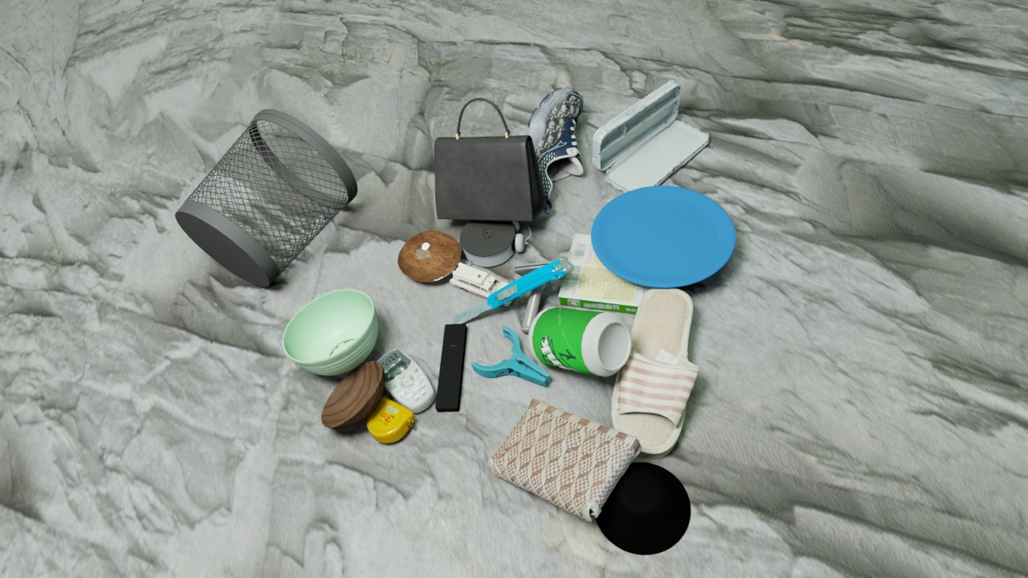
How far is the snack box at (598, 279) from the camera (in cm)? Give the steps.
Edges: (563, 279), (641, 298)
Physical span parallel to the image plane ≈ 12.9 cm
Span in pixels = √((641 - 563)² + (298 - 279)²) = 80 px
Focal length ≈ 740 px
Distance = focal length · physical span / span in pixels = 740 · 12.9 / 80 = 119.3 cm
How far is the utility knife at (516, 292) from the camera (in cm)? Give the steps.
Edges: (454, 320), (571, 263)
Physical span parallel to the image plane ≈ 20.2 cm
Span in pixels = √((571 - 454)² + (320 - 263)²) = 130 px
Distance = focal length · physical span / span in pixels = 740 · 20.2 / 130 = 115.0 cm
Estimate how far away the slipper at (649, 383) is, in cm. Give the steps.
Edges: (687, 293), (642, 454)
Physical span parallel to the image plane ≈ 23.7 cm
Span in pixels = √((687 - 642)² + (454 - 293)²) = 167 px
Distance = focal length · physical span / span in pixels = 740 · 23.7 / 167 = 105.0 cm
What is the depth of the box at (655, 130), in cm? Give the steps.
Edges: (592, 161), (679, 102)
Physical span parallel to the image plane ≈ 18.5 cm
Span in pixels = √((679 - 592)² + (161 - 102)²) = 105 px
Distance = focal length · physical span / span in pixels = 740 · 18.5 / 105 = 130.4 cm
